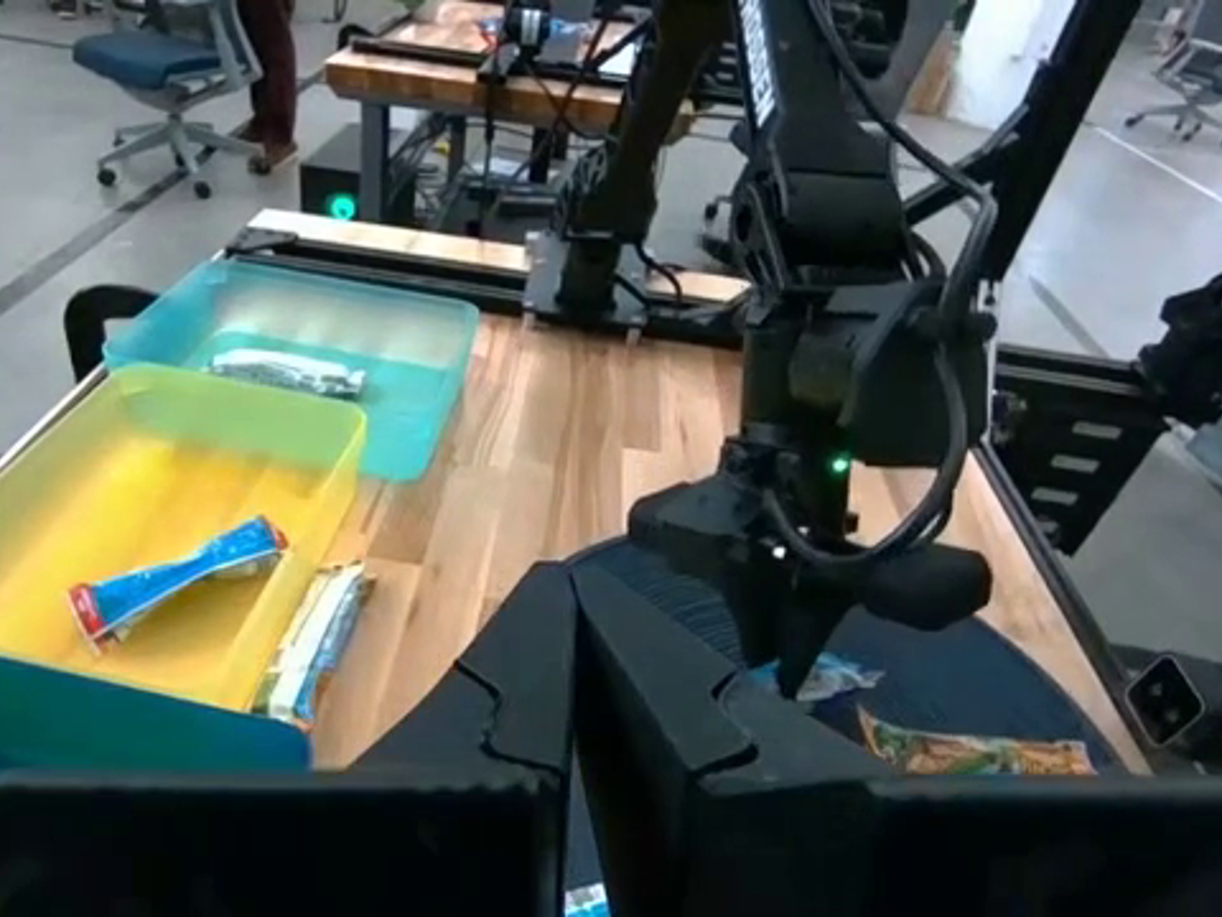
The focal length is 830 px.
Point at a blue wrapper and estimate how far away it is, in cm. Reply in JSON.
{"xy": [110, 602], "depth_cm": 47.5}
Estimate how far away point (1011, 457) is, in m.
0.848
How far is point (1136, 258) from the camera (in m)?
3.360
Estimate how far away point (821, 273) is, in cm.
38.9
